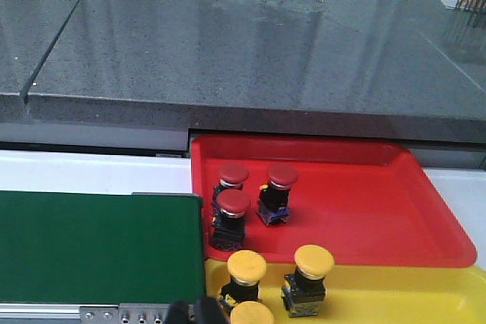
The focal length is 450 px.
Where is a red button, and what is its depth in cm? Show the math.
Location: (233, 200)
Edges: (217, 201), (250, 201)
Size in the image = 250 − 217 = 33 px
Real size ≈ 3.6 cm
Depth = focal length × real size ÷ size in the image = 450 × 3.6 ÷ 33 = 49.1 cm
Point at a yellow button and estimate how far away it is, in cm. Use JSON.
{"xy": [252, 318], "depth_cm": 38.2}
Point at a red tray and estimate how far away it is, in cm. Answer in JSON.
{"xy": [364, 202], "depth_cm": 62.2}
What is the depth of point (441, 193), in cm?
65.5
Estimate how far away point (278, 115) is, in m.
0.628
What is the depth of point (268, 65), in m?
0.726
